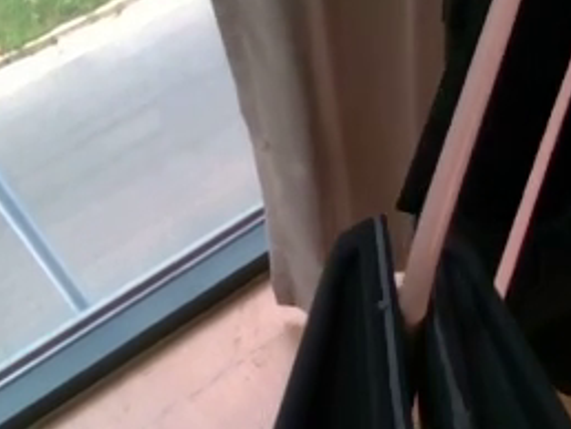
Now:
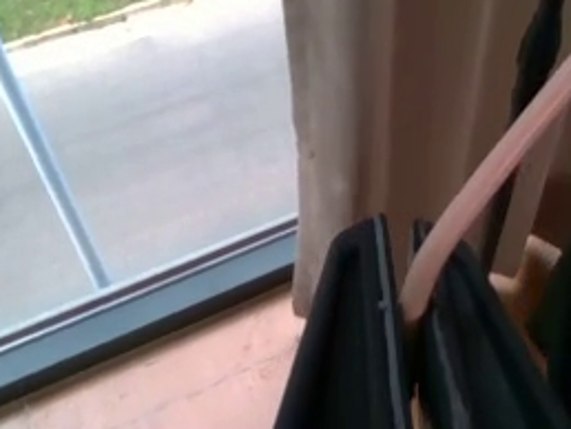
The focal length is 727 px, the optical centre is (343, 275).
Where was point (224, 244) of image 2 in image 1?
[195, 243]
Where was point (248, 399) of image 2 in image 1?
[247, 389]
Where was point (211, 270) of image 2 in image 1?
[187, 271]
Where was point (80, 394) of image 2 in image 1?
[83, 415]
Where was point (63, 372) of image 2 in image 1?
[61, 397]
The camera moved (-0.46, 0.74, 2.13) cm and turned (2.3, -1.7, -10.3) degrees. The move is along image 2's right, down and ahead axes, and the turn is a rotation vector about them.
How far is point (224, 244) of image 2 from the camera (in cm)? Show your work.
In image 1: (195, 243)
Lens distortion: small
Without the rotation = (195, 243) rotated by (-2.3, 1.7, 10.3) degrees = (223, 248)
Disparity in y = 248 − 244 = 4 px, too small to triangulate
Depth by eye ≈ 148.3 cm
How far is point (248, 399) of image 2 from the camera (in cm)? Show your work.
In image 1: (247, 389)
Lens distortion: small
Without the rotation = (247, 389) rotated by (-2.3, 1.7, 10.3) degrees = (247, 401)
Disparity in y = 401 − 399 = 2 px, too small to triangulate
Depth by eye ≈ 132.8 cm
